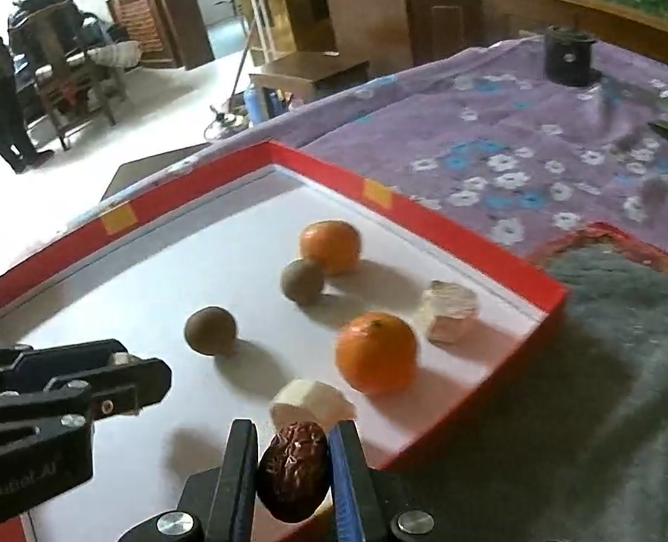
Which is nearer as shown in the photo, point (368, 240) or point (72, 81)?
point (368, 240)

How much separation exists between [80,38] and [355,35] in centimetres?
205.5

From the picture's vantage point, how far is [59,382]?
127 mm

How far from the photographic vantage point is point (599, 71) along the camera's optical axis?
0.451 metres

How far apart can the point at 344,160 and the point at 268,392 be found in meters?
0.230

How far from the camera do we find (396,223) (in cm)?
27.7

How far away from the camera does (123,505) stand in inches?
6.16

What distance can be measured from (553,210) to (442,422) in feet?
0.672

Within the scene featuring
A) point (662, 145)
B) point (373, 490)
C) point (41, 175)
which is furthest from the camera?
point (41, 175)

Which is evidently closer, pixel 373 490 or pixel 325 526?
pixel 373 490

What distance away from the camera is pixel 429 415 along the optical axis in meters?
0.181

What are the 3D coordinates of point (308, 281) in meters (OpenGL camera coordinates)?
(-0.013, -0.005, -0.227)

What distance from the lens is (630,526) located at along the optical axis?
0.135 meters

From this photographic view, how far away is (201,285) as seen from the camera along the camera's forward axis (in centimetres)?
26.0

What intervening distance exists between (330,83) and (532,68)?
965 millimetres

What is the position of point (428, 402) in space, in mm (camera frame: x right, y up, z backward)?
(41, -55, -186)

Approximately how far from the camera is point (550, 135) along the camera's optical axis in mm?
367

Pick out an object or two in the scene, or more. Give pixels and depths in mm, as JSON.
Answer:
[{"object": "wrinkled red date", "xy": [294, 470], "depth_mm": 104}, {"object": "grey mat", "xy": [615, 460], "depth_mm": 157}]
